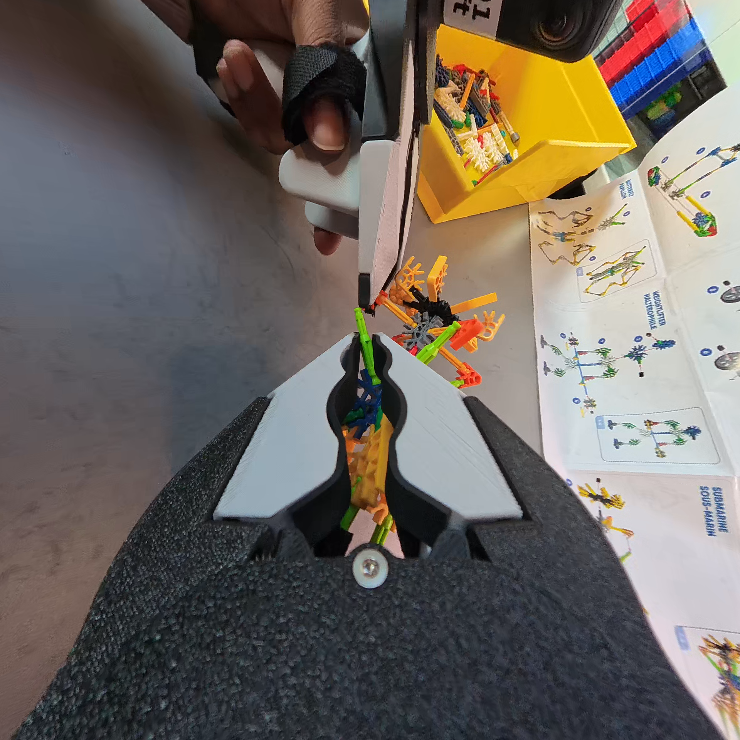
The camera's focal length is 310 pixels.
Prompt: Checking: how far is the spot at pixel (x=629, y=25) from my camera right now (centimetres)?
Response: 333.7 cm

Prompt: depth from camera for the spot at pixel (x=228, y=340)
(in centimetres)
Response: 16.4 cm

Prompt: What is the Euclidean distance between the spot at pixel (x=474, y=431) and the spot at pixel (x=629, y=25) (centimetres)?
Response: 566.2 cm

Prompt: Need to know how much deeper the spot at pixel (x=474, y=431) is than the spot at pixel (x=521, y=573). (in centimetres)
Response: 3.0 cm

